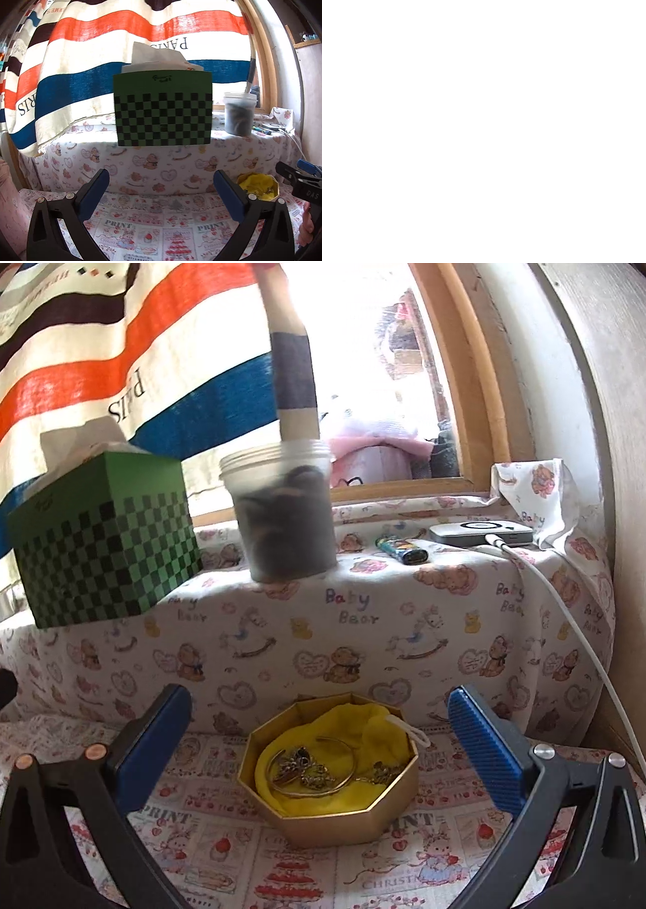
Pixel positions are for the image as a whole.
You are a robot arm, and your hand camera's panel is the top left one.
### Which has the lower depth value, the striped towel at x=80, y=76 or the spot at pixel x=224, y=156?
The striped towel at x=80, y=76 is in front.

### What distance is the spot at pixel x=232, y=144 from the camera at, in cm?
Its depth is about 23.7cm.

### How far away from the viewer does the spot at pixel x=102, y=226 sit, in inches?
The spot at pixel x=102, y=226 sits about 6.5in away.

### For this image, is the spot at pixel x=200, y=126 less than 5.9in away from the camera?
No

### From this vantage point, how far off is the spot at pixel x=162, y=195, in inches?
About 10.5in from the camera.

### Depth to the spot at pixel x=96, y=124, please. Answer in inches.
It's about 13.3in away.

